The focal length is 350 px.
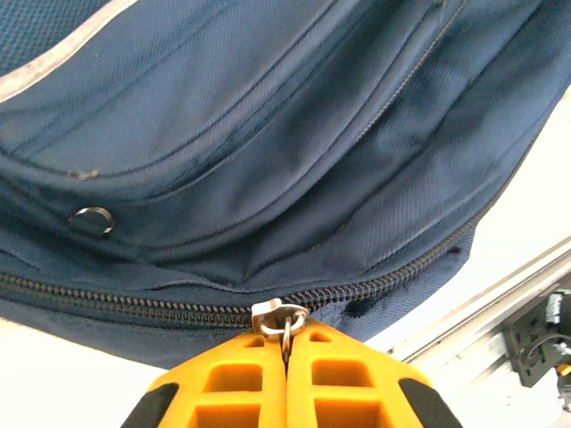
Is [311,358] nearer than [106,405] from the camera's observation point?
Yes

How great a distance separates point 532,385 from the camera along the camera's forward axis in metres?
0.358

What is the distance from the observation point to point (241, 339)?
0.081 metres

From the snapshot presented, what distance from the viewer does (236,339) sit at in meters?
0.081

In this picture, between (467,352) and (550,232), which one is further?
(550,232)

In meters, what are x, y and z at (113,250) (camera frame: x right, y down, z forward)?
(-0.068, 0.015, 0.139)

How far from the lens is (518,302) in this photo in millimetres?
378

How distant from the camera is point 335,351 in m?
0.073

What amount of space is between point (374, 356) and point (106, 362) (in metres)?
0.172

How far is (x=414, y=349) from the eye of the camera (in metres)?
0.294

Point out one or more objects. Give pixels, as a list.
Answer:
- zipper teeth (134,299)

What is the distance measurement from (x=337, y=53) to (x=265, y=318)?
0.109 m

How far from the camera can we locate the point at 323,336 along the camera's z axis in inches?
3.20

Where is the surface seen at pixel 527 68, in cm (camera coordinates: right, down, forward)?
(10.6, -6.2, 14.8)

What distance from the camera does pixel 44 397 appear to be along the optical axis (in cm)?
17.3

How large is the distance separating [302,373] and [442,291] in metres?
0.296

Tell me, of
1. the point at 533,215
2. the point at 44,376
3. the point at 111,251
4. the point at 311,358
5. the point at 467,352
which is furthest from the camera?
the point at 533,215

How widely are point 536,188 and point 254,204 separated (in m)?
0.436
